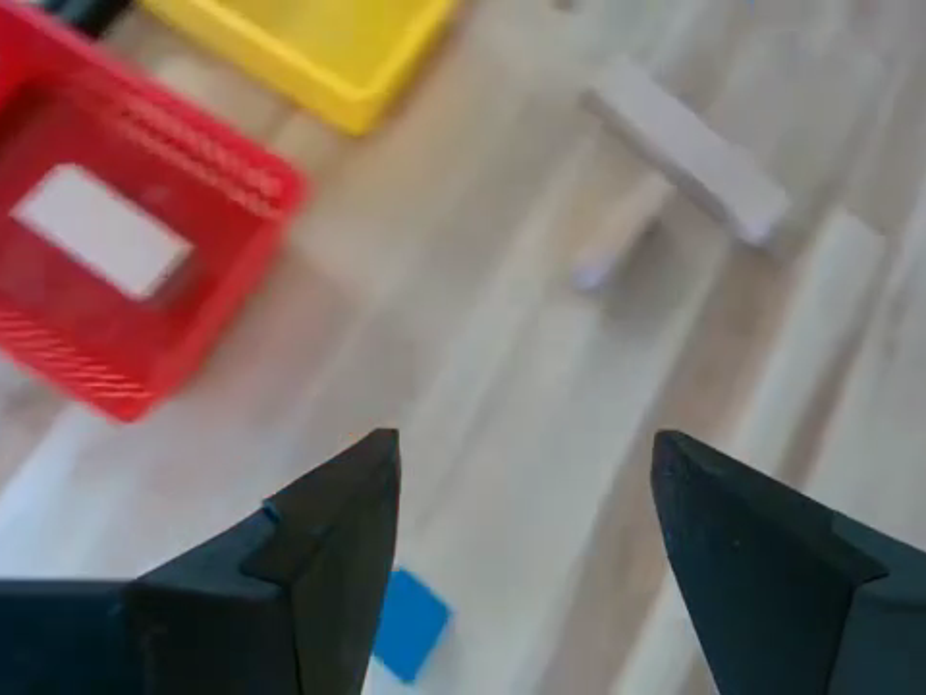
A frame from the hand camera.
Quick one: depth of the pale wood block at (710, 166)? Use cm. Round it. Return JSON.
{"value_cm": 32}
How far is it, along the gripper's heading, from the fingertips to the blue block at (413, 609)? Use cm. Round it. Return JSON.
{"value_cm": 11}
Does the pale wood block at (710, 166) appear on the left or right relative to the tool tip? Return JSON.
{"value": "right"}
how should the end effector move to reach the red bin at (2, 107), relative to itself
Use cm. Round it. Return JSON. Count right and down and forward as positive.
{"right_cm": -22, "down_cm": -6, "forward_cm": 19}
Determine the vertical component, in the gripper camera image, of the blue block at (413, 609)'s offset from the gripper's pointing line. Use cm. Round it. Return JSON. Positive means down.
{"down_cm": 13}
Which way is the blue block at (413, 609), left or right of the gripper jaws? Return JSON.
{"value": "left"}
